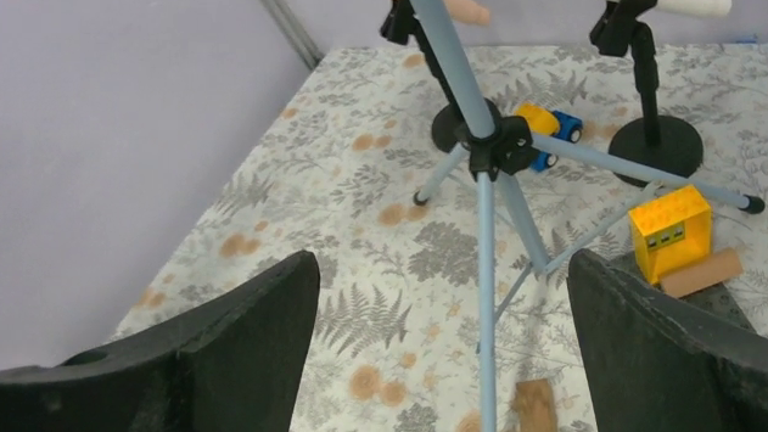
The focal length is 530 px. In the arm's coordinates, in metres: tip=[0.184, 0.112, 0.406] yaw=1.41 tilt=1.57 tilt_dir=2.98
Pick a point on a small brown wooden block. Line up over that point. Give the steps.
Small brown wooden block: pixel (536, 398)
Going straight down, the gripper lands: below the picture
Gap right in the picture ≈ -0.056 m
Gap up in the picture ≈ 0.089 m
Picture right, in the arm's axes = (cos(yaw), sin(yaw)) = (cos(1.41), sin(1.41)) = (0.160, 0.987)
Picture up, in the arm's axes = (-sin(yaw), cos(yaw)) = (-0.987, 0.160)
Move = gap right × picture right + gap up × picture up = -0.056 × (0.160, 0.987) + 0.089 × (-0.987, 0.160) = (-0.097, -0.041) m
New position = tip + move = (0.184, 0.112) + (-0.097, -0.041) = (0.087, 0.071) m
Distance to move = √((-0.097)² + (-0.041)²) = 0.105 m
Lined up already (within 0.02 m)? 0.105 ≥ 0.02, so no
